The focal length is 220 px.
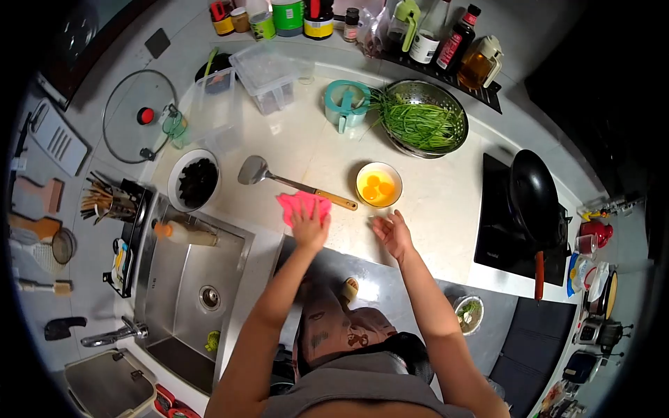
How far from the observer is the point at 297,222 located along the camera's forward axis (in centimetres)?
57.9

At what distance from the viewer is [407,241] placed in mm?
473

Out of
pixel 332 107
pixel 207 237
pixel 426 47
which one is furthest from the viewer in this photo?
pixel 207 237

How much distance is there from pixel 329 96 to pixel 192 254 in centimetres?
82.3

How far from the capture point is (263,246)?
1.869ft

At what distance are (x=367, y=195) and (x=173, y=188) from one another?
2.001 ft

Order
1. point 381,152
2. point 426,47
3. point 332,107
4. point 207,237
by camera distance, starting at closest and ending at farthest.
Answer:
point 426,47 → point 332,107 → point 381,152 → point 207,237

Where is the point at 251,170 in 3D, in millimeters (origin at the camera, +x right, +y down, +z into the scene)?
(-255, -125, 621)

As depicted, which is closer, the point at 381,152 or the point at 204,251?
the point at 381,152

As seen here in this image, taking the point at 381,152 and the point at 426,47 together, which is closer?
the point at 426,47

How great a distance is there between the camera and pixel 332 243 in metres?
0.594

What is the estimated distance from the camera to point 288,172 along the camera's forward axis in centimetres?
63.2

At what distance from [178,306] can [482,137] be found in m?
1.477

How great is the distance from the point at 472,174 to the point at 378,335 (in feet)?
2.046

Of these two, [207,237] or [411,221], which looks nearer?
[411,221]

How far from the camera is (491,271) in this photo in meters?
0.581

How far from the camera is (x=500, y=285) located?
57.2 centimetres

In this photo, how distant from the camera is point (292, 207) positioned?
0.595 metres

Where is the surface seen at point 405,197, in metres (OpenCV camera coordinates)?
(0.214, -0.040, 0.620)

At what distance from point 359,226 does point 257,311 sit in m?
0.367

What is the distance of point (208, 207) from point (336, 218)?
15.53 inches

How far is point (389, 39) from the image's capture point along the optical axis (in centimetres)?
43.7

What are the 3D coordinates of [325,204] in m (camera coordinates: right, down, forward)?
(-0.024, -0.016, 0.590)
